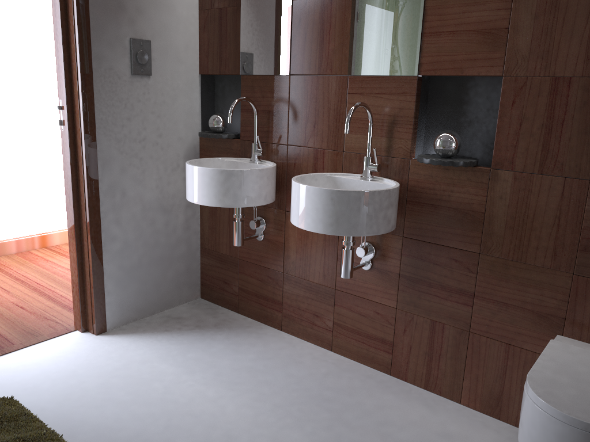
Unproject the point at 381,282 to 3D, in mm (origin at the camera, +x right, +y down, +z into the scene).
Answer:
(372, 266, 2195)

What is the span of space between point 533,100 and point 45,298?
2661mm

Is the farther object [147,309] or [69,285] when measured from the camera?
[69,285]

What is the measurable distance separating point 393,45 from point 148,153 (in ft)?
4.27

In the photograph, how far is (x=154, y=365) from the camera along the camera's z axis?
2259 mm

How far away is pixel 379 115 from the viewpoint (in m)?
2.07

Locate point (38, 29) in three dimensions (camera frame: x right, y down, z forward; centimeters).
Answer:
(-178, -133, 354)

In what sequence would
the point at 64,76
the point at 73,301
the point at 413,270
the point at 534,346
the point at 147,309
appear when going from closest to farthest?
the point at 534,346 < the point at 413,270 < the point at 64,76 < the point at 73,301 < the point at 147,309

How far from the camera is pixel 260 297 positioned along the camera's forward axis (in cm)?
269

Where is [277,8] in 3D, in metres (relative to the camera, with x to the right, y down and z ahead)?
(-0.08, -0.96, 2.31)

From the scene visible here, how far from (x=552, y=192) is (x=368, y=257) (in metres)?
0.78

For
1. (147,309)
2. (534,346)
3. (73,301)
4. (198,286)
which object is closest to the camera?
(534,346)

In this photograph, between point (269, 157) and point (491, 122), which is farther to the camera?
point (269, 157)

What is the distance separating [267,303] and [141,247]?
2.32 ft

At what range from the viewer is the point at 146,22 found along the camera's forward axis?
2.42 metres

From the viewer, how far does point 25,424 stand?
3.57ft

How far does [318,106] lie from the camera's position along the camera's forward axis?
2255 millimetres

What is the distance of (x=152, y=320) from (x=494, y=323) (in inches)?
66.9

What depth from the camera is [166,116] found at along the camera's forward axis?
8.53 feet

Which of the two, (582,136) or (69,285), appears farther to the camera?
(69,285)

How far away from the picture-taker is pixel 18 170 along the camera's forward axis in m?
3.60

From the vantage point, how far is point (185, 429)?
6.03ft

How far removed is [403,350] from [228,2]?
6.01ft
